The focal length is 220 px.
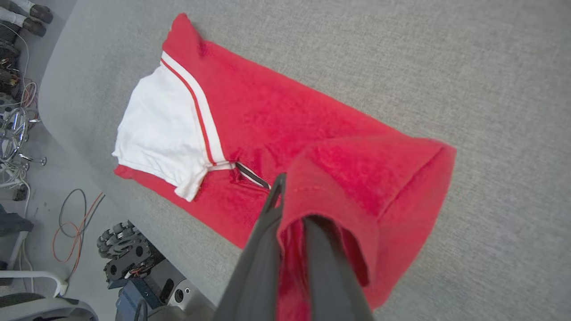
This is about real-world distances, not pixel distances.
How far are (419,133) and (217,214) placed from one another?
18.2cm

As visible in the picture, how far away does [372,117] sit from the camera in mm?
170

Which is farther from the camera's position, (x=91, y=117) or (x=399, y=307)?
(x=91, y=117)

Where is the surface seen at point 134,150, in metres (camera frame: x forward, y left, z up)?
(0.231, 0.160, 0.009)

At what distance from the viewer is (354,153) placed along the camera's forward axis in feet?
0.516

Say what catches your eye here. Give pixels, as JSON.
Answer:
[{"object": "hem", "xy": [323, 194]}]

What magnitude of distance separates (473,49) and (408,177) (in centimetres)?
10.6

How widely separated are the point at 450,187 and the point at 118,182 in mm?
362

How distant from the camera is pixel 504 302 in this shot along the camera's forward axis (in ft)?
0.423

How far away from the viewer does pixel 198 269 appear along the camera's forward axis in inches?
8.99

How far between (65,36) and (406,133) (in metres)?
0.612

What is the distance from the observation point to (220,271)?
215 mm

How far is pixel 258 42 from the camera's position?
218 millimetres

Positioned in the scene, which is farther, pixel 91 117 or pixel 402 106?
pixel 91 117

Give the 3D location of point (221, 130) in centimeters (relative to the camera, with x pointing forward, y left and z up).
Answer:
(20.6, 6.0, 2.6)

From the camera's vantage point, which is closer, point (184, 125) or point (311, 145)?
point (311, 145)

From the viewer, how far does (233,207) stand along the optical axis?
199 millimetres

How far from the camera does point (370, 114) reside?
0.171 m
